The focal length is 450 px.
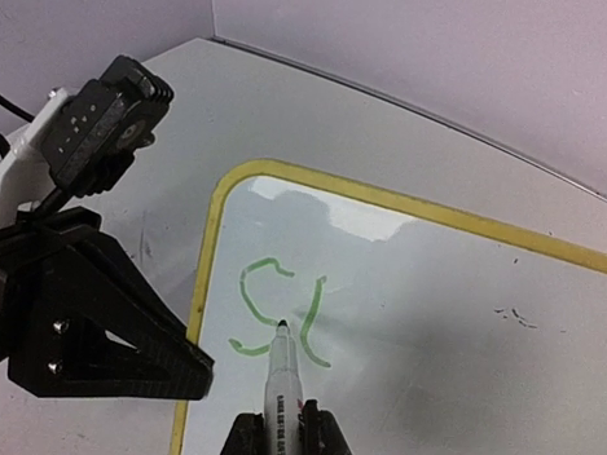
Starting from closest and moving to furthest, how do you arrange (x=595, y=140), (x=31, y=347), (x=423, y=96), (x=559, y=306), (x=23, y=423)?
(x=559, y=306) < (x=31, y=347) < (x=23, y=423) < (x=595, y=140) < (x=423, y=96)

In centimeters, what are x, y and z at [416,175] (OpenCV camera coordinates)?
(12.0, -5.5, 46.2)

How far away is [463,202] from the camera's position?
433mm

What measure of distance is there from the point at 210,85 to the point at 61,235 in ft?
1.573

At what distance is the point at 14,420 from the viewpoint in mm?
265

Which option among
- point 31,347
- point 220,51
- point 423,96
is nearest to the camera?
point 31,347

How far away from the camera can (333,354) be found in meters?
0.157

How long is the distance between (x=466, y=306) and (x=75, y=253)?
147 millimetres

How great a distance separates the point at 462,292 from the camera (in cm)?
14.0

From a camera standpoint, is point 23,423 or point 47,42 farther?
point 47,42

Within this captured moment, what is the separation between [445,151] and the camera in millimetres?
492

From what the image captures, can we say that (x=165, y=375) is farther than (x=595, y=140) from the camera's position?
No

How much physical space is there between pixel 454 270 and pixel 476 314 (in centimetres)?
1.7

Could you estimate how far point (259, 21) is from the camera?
688mm

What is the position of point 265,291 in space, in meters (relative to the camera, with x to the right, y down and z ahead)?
(-0.014, 0.023, 0.161)

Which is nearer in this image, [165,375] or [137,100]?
[137,100]

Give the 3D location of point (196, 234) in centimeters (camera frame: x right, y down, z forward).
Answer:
(-9.8, 0.7, 40.1)

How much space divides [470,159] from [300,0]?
1.153ft

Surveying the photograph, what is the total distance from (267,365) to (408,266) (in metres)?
0.067

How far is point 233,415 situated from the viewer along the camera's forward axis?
0.575 ft

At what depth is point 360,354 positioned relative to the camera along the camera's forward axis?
15.4 centimetres

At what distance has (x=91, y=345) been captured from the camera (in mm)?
186
